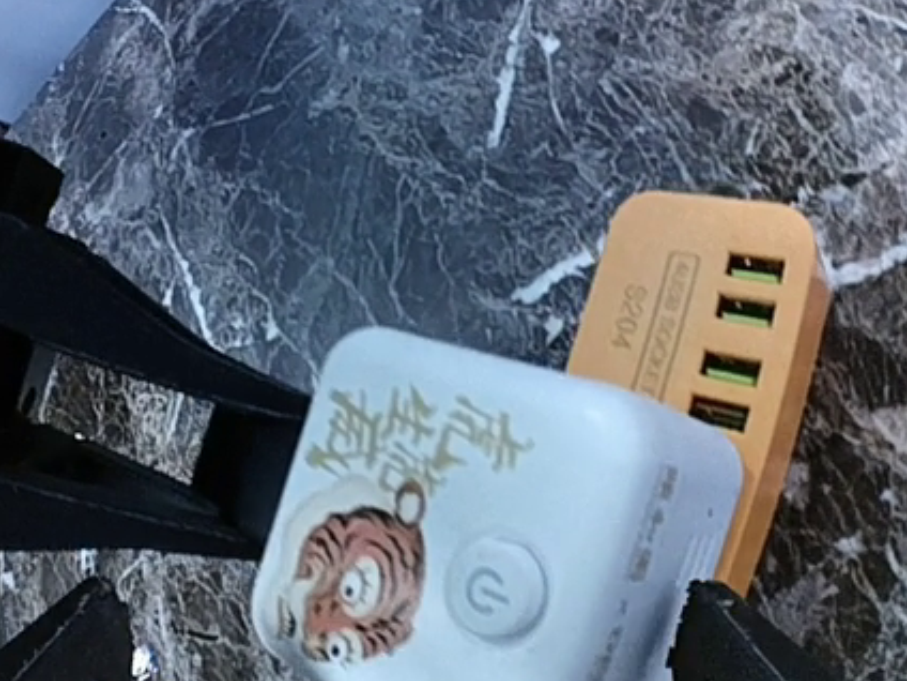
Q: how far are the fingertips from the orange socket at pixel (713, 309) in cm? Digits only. 9.0
